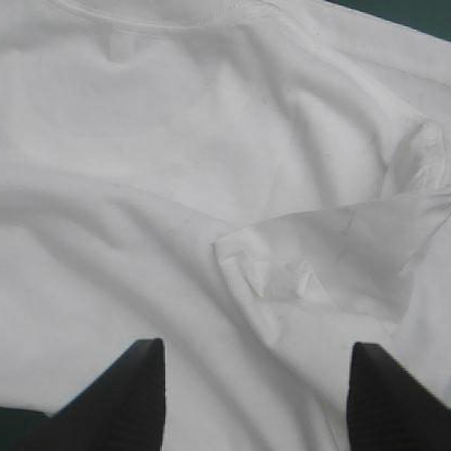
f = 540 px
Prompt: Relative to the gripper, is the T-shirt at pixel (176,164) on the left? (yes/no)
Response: yes

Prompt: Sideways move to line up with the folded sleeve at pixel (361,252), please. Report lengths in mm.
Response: right: 59 millimeters

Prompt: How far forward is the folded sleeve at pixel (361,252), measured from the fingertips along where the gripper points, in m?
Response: approx. 0.169 meters

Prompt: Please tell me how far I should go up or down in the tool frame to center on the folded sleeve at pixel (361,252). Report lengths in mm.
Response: down: 38 millimeters

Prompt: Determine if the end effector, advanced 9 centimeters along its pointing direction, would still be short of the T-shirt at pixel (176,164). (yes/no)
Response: yes

